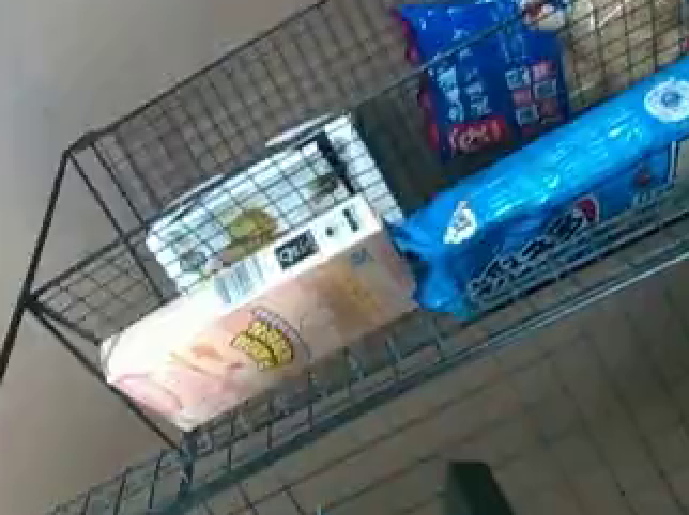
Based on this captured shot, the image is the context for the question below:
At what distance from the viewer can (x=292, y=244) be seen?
15.82 inches

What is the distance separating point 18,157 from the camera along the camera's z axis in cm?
57.4

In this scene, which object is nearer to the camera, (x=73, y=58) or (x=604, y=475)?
(x=73, y=58)

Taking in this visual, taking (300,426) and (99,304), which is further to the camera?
(99,304)

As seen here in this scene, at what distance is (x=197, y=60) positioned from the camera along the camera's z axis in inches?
22.02

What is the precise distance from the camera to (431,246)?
39.7cm

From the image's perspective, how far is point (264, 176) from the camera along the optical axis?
0.530 m

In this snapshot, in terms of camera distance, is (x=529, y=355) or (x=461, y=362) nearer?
(x=461, y=362)

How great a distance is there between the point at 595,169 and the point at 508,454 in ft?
1.102

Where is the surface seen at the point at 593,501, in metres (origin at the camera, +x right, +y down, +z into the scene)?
(0.189, 0.186, 0.681)

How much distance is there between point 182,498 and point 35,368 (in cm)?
44.9

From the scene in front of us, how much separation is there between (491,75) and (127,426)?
37.7cm

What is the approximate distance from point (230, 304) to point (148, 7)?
0.840 ft

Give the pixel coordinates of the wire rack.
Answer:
[78, 159]

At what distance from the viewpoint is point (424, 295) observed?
0.438 metres

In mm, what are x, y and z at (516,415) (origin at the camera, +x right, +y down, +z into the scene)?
(127, 117, 654)

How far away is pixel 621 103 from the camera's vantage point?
396 mm

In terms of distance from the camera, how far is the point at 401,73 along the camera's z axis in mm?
567
